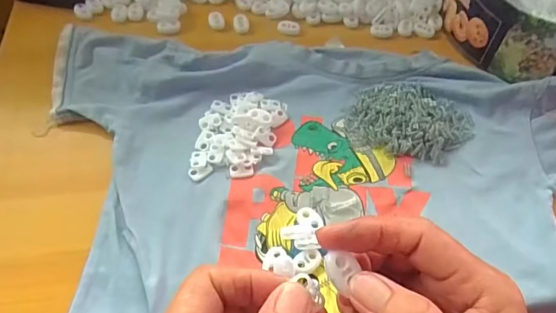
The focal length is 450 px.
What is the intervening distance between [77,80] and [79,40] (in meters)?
0.049

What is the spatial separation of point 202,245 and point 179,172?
65 millimetres

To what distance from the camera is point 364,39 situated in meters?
0.462

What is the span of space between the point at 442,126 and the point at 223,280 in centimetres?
25.7

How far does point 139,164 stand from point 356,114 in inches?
7.34

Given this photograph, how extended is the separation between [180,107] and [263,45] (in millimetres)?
99

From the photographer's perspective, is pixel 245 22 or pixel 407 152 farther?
pixel 245 22

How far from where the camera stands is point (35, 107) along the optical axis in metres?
0.389

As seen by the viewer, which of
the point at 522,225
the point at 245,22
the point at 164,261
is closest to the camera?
the point at 164,261

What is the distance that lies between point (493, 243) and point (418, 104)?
0.419ft

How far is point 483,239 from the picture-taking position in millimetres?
339

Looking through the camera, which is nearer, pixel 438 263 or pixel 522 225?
pixel 438 263

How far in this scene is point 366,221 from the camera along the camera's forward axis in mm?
204

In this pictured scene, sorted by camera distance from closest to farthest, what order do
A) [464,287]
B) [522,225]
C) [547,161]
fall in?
[464,287] → [522,225] → [547,161]

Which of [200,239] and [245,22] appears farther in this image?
[245,22]

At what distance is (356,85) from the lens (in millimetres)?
413

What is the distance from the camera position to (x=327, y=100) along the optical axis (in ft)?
1.329

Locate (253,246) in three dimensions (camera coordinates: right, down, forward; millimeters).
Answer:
(-17, 64, 323)

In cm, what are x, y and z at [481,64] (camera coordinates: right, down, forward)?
(19.6, -8.8, 43.7)

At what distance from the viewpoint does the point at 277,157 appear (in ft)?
1.203

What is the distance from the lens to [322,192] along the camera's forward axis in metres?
0.351

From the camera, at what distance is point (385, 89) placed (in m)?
0.403

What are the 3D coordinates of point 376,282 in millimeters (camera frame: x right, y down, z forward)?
(43, 55, 197)
